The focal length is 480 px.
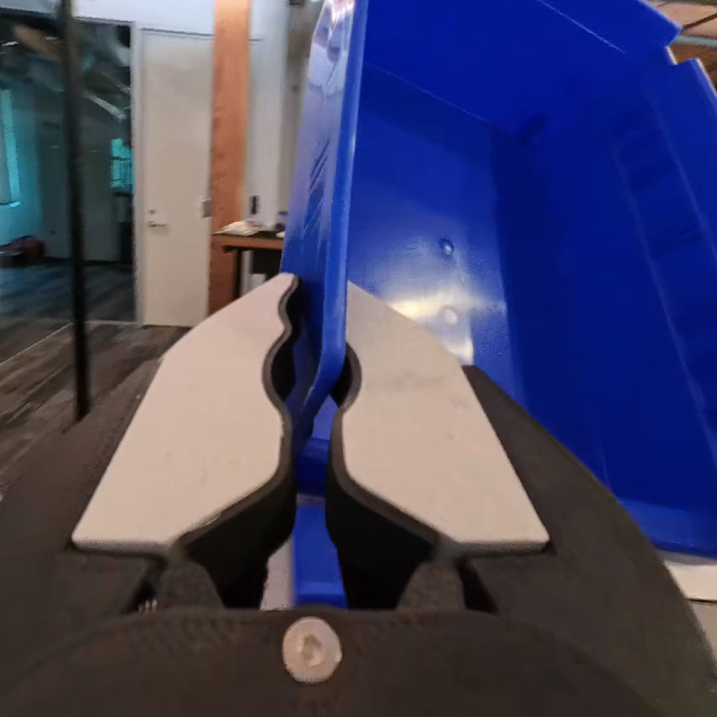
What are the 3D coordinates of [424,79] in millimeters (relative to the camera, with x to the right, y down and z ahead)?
(43, -189, 308)

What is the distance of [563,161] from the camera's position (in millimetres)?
325

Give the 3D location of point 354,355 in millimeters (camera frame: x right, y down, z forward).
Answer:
(-2, -2, 97)

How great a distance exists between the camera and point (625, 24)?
0.286 metres

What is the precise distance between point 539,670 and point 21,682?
5.1 cm

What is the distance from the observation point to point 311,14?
3183 mm

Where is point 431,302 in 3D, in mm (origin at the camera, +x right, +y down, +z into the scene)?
(35, -31, 246)

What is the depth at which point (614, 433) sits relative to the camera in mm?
258

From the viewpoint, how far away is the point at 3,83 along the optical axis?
4.057 metres

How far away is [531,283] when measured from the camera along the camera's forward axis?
11.31 inches

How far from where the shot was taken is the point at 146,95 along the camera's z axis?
3488mm

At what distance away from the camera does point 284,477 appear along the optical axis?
72mm

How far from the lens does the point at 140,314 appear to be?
404.1 cm
